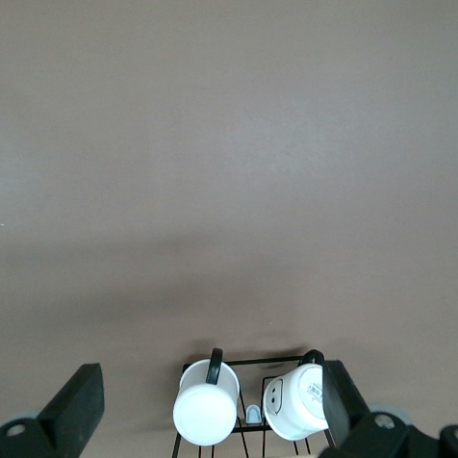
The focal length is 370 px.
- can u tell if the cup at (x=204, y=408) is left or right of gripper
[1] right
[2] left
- 2
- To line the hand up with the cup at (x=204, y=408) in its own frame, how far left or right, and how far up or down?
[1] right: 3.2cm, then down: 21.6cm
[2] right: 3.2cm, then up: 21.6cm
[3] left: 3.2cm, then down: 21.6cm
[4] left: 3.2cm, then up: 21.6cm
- 3
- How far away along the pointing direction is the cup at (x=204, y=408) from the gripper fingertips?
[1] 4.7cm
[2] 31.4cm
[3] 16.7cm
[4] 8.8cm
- 2
